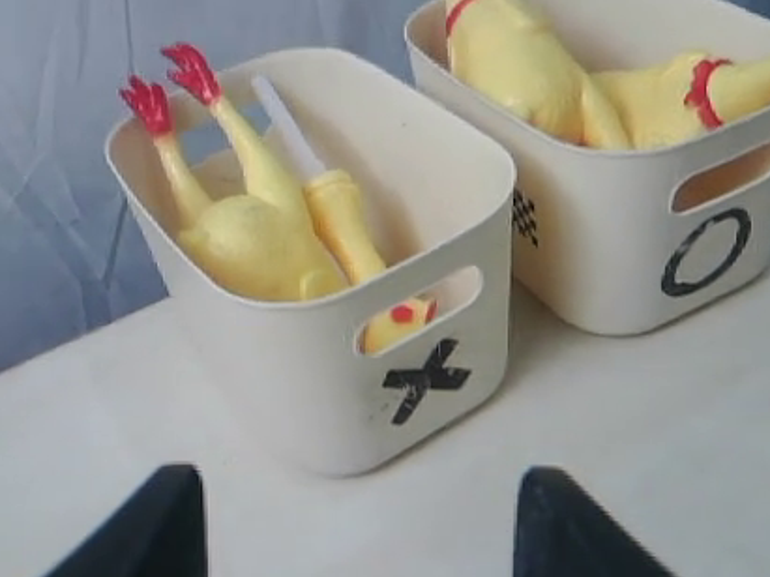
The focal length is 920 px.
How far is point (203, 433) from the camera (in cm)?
58.9
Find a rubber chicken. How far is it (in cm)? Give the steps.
Location: (503, 49)
Endpoints: (450, 57), (521, 2)
Apparent size = √((521 − 450)² + (57 − 2)²) = 90 px
Physical size ≈ 5.9 cm
Distance = focal length × physical size ÷ apparent size = 920 × 5.9 ÷ 90 = 60.3 cm
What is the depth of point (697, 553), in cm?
47.3
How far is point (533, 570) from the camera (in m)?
0.107
